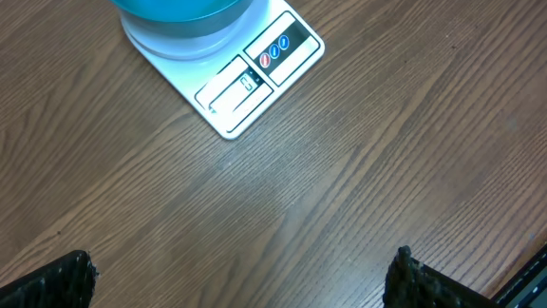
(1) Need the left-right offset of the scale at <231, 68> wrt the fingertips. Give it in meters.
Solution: Left: 0.014 meters.
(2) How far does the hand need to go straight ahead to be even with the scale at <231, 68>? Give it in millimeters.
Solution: 268 millimeters.
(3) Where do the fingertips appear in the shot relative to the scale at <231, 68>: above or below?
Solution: Below.
